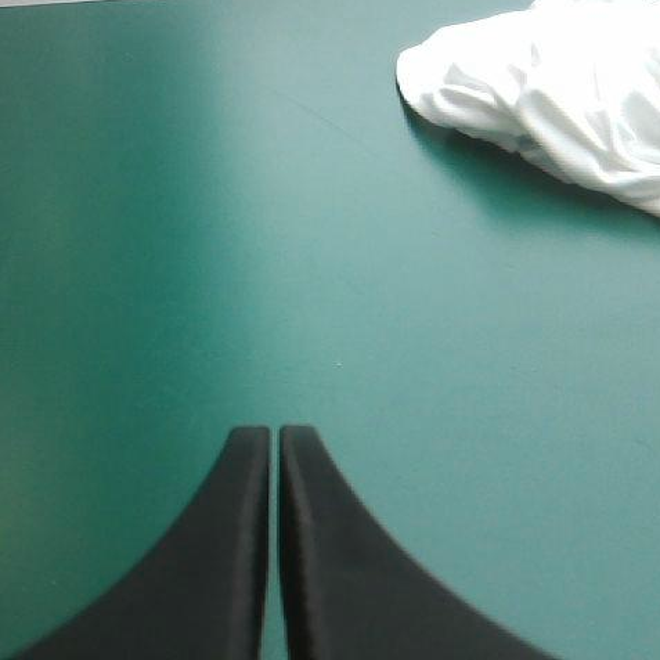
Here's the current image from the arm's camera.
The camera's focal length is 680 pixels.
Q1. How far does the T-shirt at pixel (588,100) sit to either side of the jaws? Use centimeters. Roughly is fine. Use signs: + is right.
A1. 19

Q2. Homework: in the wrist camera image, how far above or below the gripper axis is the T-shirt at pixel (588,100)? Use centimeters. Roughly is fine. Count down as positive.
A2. -3

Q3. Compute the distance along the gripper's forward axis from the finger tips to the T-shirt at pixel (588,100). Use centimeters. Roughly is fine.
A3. 33

